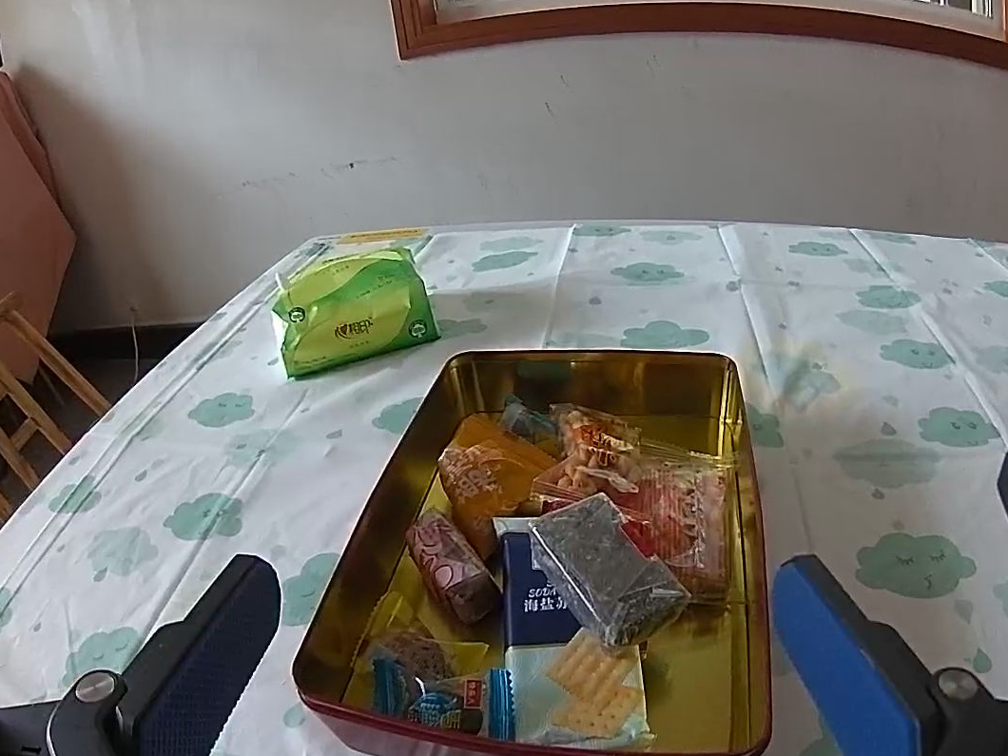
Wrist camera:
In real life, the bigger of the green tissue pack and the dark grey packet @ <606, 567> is the green tissue pack.
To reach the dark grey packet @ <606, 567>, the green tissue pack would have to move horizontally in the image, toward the right.
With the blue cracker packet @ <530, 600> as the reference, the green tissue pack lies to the left in the picture.
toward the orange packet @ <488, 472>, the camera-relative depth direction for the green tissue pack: closer
